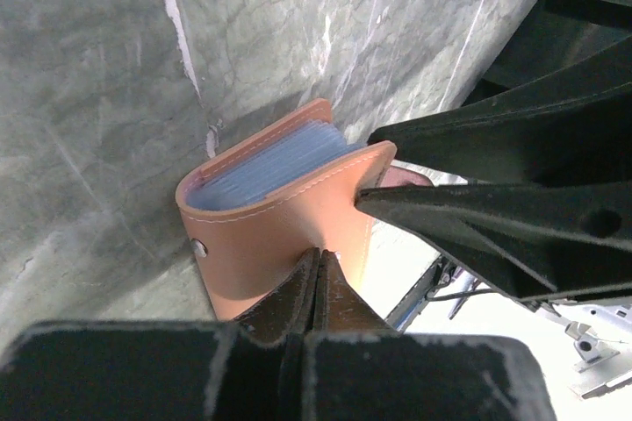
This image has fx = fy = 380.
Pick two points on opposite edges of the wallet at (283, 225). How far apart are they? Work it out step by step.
Actual size ≈ 7.9 cm
Opposite edges: (201, 273), (390, 164)
Apparent size = √((390 − 201)² + (273 − 164)²) = 218 px
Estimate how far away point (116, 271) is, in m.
0.11
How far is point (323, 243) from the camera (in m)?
0.15
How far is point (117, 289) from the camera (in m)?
0.12
